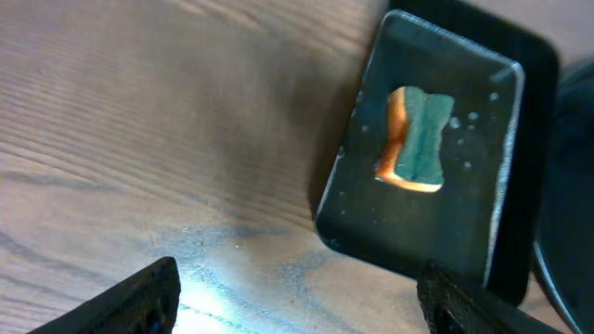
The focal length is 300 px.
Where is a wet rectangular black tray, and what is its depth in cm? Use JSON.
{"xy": [473, 59], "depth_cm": 32.5}
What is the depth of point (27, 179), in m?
0.236
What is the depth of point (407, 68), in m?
0.310
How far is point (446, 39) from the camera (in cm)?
32.5
